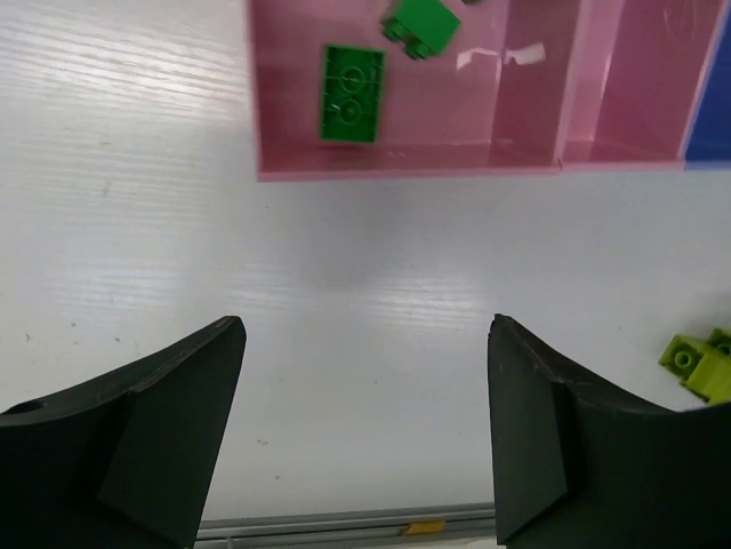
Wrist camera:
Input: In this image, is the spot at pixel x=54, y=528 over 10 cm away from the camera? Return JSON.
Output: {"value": false}
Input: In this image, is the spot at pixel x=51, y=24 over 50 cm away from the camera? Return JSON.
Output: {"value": false}
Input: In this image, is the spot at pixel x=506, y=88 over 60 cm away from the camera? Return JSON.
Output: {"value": false}
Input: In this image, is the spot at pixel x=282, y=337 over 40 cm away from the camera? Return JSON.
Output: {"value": false}
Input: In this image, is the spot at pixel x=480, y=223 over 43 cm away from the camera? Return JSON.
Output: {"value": false}
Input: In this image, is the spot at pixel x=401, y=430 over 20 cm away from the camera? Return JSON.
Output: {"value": true}
